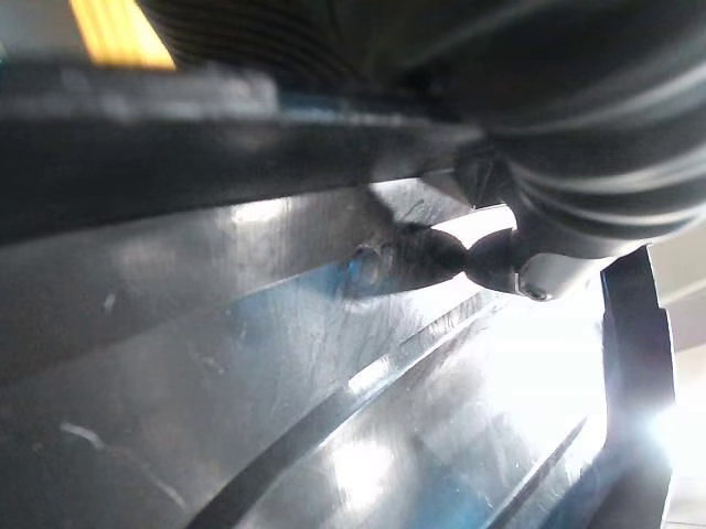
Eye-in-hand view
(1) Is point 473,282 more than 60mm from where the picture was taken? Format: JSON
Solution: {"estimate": true}
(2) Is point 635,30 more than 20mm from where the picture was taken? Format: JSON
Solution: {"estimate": true}
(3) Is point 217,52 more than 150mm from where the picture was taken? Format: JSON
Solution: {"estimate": false}
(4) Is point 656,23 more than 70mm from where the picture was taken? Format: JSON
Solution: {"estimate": false}
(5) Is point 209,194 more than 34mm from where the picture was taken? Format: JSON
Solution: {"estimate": true}
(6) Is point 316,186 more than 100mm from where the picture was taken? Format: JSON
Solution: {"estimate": false}
